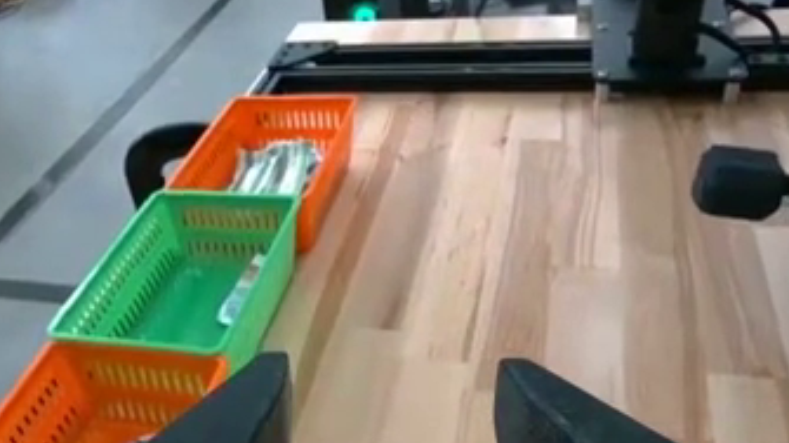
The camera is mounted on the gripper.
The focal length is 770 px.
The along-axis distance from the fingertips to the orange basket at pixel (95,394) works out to two hundred ninety-eight millimetres.
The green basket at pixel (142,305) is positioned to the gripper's left.
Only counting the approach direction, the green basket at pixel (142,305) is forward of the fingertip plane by three hundred eighty-two millimetres.
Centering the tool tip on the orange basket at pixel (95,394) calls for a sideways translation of one hundred fifty-four millimetres to the left.
